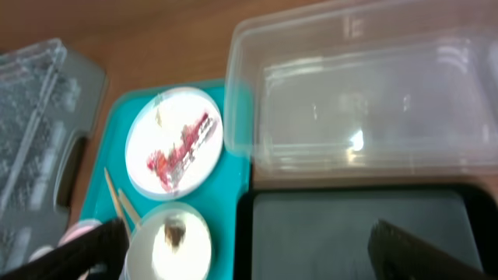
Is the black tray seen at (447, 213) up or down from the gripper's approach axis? down
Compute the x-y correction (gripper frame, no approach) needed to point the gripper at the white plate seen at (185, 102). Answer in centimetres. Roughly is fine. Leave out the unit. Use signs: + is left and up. 11, -6
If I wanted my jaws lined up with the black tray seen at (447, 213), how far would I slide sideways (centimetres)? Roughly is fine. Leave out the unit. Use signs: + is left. -22
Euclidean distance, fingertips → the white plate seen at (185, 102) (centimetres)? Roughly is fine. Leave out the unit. 39
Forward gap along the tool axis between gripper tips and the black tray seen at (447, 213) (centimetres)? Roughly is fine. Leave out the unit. 15
